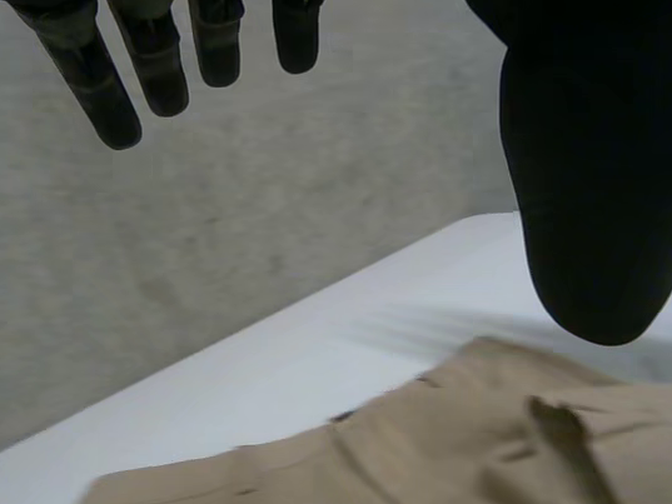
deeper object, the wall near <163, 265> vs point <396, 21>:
Point <396, 21>.
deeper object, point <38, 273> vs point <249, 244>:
Point <249, 244>.
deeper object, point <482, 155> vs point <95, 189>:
Point <482, 155>.
